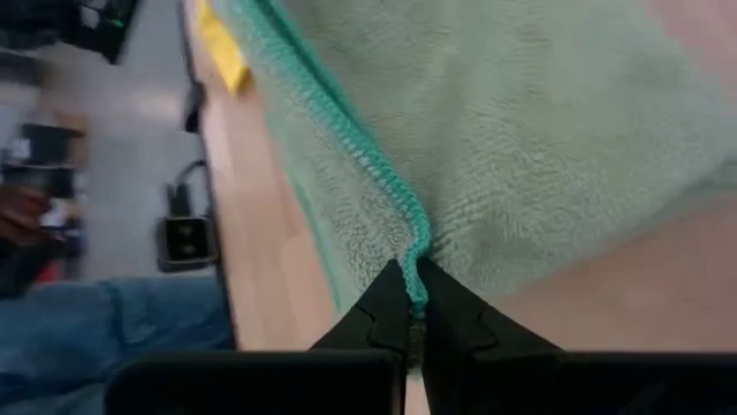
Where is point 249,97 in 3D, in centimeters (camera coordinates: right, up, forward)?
(-9.8, 9.2, 30.5)

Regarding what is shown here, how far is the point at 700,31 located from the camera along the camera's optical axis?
0.12 meters

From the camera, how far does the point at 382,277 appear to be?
9.1cm

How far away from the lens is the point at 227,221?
0.33 meters

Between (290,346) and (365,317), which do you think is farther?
(290,346)

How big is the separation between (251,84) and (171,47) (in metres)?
0.20

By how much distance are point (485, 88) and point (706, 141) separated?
73 millimetres

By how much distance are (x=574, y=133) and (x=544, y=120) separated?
0.037ft

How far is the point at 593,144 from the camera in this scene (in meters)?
0.13

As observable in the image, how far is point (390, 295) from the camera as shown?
0.08m

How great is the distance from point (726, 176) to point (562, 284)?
6.0cm

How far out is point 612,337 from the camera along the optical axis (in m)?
0.13

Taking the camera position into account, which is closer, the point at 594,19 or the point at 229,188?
the point at 594,19

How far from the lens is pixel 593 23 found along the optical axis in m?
0.13

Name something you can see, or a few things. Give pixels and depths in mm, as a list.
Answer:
- stitched hem [411, 256]: 102 mm

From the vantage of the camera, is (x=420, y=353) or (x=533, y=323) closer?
(x=420, y=353)

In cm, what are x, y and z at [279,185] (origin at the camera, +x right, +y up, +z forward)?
(-6.6, 1.8, 27.5)

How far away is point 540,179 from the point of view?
0.13 metres
